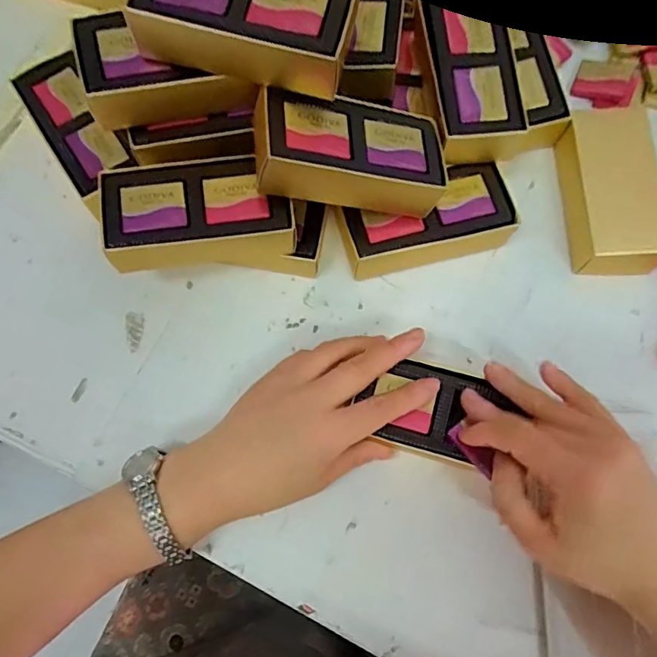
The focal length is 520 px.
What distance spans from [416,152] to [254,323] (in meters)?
0.151

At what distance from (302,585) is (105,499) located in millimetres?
131

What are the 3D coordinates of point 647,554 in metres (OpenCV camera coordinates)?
(0.163, 0.116, 0.256)

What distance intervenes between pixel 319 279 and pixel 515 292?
0.464ft

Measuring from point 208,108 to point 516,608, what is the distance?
0.365 m

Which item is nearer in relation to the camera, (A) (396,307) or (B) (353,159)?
(B) (353,159)

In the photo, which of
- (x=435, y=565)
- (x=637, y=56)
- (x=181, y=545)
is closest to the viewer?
(x=181, y=545)

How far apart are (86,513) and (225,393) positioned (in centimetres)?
11.2

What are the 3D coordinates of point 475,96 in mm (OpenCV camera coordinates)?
(95, -147, 358)

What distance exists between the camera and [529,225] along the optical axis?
0.397 metres

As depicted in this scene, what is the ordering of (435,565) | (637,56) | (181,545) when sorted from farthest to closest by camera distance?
(637,56), (435,565), (181,545)

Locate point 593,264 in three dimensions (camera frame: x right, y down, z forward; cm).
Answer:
(18.2, -4.2, 36.7)

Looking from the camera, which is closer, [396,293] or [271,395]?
[271,395]

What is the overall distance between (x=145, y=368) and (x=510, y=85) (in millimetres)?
306

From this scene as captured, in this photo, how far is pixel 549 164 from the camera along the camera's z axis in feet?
1.373

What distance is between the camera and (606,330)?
0.374 m

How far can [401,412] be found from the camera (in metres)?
0.309

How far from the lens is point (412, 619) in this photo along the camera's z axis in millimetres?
308

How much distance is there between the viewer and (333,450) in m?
0.294

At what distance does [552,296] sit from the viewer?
15.02 inches

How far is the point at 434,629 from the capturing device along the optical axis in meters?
0.306

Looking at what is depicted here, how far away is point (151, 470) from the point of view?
0.959ft
